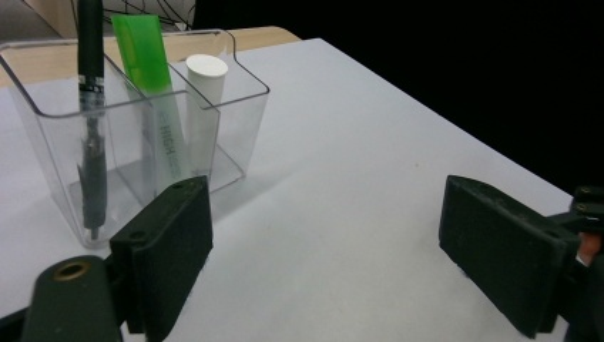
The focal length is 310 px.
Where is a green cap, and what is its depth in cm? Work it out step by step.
Pixel: (137, 27)
Endpoints: (121, 58), (164, 47)
Size in the image = sqrt((164 - 121)^2 + (58 - 47)^2) = 44 px
Real size ≈ 2.4 cm
Distance from the camera = focal length * real size / size in the image = 310 * 2.4 / 44 = 16.9 cm
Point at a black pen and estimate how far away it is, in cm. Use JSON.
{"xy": [91, 56], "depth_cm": 15.9}
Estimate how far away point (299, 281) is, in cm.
21.4
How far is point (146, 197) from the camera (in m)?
0.191
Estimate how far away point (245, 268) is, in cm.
20.9
